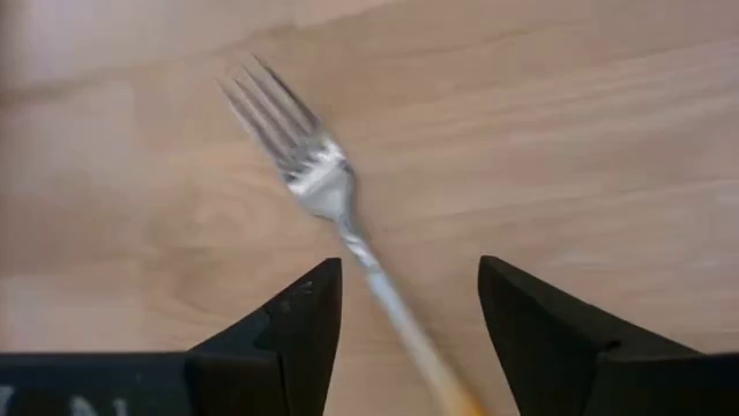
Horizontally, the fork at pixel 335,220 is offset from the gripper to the left.
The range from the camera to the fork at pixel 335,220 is 16 cm.
